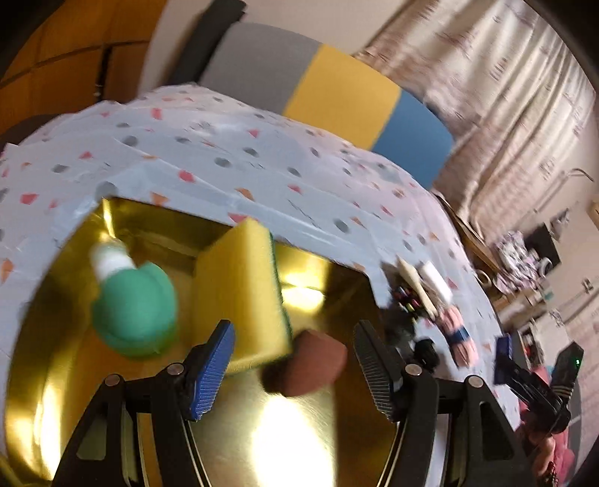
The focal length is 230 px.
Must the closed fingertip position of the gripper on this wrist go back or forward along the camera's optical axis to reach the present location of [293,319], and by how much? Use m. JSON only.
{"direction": "forward", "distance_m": 0.094}

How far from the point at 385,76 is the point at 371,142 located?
1.069 ft

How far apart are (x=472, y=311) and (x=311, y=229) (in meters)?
0.45

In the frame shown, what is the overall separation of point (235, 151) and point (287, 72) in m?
0.57

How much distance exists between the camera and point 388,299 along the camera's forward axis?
31.9 centimetres

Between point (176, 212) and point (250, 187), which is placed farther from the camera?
point (250, 187)

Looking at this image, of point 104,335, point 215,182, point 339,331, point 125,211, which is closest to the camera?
point 104,335

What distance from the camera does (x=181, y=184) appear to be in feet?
0.86

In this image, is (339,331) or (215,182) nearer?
(339,331)

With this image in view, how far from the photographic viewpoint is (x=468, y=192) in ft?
3.06

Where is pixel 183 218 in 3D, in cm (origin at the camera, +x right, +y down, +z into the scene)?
(-9.8, -3.8, 18.5)

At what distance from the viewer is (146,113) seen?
331mm

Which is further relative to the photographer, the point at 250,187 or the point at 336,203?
the point at 336,203

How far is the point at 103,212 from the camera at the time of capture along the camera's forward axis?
150mm

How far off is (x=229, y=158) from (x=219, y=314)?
0.31m

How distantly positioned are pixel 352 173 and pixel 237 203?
47.1cm

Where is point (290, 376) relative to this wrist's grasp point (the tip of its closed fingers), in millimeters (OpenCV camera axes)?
(-3, 46, 17)

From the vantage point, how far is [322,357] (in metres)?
0.16

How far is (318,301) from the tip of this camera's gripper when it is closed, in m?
0.12

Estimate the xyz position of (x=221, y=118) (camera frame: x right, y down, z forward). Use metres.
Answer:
(-0.163, -0.318, 0.423)

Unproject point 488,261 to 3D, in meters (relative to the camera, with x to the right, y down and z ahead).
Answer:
(1.089, -0.002, 0.953)

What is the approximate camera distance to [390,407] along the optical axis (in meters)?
0.06

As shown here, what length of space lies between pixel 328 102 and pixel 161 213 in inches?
32.57

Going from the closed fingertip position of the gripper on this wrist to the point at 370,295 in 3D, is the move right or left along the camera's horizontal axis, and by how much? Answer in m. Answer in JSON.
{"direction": "right", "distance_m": 0.075}

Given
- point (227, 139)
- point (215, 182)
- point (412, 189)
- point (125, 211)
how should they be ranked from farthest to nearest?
1. point (412, 189)
2. point (227, 139)
3. point (215, 182)
4. point (125, 211)

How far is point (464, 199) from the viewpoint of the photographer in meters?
0.95

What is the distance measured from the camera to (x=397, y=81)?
747 mm
